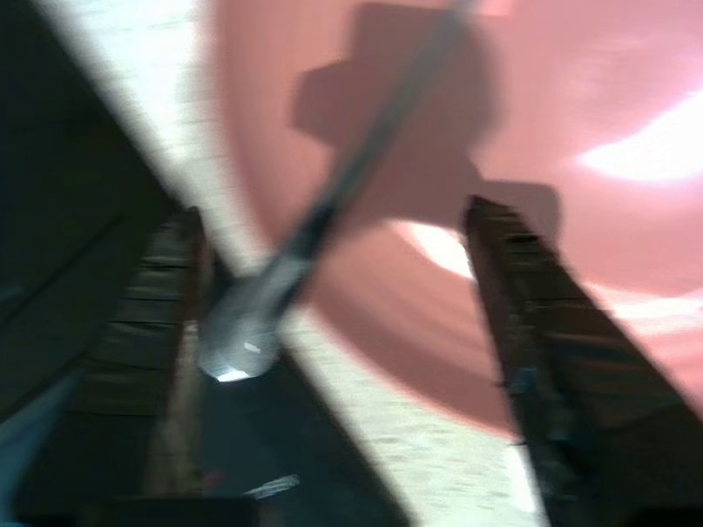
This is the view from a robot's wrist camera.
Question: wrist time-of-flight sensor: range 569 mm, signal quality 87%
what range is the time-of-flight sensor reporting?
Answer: 569 mm

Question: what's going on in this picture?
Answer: a blurry close-up from a gripper shows a shiny, thin-handled utensil that looks like a spoon lying over the edge of a round pink dish on a pale, textured surface.

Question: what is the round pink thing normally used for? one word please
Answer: serving

Question: How far back from the lens is the spoon at (x=339, y=185), in centimeters? Number only.
Answer: 16.0

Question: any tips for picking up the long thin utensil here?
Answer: grip it firmly around the middle of its handle and lift slowly so it doesn't slip or swing.

